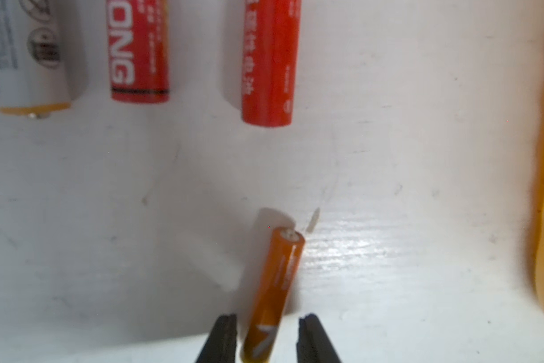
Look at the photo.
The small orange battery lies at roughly 9 centimetres from the camera.
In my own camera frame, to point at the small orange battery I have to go up.
